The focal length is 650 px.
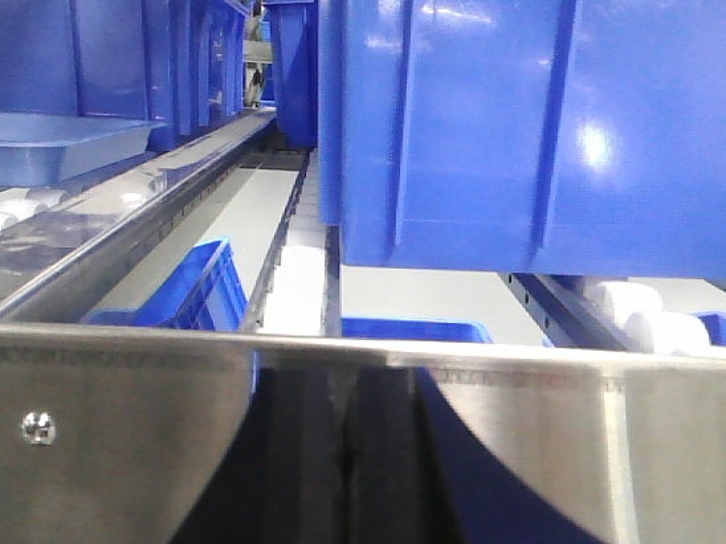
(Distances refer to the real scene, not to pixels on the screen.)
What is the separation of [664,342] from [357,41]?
0.176m

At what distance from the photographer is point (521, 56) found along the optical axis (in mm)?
281

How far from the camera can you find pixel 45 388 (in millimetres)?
177

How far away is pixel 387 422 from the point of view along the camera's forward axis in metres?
0.098

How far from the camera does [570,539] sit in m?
0.070

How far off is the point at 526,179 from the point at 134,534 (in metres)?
0.213

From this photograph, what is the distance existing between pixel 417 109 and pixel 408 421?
0.209 m

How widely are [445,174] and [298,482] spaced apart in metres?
0.232

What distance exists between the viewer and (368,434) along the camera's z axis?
9.5 centimetres

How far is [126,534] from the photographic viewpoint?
18.5 centimetres

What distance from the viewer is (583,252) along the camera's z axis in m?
0.312

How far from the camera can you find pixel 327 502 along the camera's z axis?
7.7cm

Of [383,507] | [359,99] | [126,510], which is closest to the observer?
[383,507]

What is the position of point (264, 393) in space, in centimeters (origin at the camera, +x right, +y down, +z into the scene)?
(-1.5, 1.9, 10.1)

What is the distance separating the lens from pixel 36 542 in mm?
179

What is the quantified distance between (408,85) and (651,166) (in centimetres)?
11.6

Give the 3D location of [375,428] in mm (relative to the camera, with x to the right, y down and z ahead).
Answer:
(2, 23, 97)

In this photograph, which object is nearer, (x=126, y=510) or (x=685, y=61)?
(x=126, y=510)

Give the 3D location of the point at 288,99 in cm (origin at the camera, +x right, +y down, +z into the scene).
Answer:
(-9.8, -22.7, 84.8)

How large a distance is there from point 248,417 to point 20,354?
118 millimetres

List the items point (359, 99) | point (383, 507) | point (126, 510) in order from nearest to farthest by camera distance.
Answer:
point (383, 507), point (126, 510), point (359, 99)

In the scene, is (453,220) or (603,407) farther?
(453,220)

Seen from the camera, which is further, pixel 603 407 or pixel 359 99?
pixel 359 99
